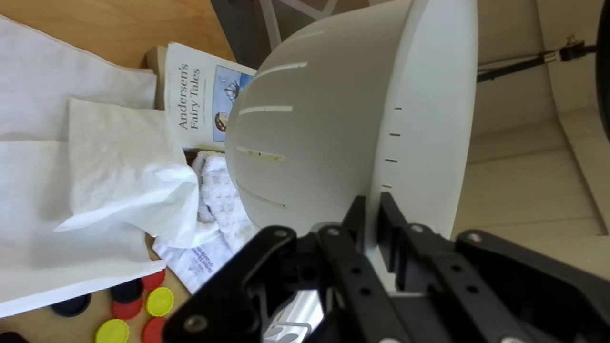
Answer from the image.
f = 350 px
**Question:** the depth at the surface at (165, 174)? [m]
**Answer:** Roughly 0.382m.

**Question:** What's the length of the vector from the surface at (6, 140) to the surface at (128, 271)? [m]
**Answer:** 0.157m or so.

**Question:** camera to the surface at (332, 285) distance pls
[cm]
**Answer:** About 10.4cm from the camera.

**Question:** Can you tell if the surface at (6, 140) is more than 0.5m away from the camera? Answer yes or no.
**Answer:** No.

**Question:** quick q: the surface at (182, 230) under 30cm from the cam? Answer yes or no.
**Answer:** No.

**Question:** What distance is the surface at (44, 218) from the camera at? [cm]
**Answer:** Roughly 31.6cm from the viewpoint.

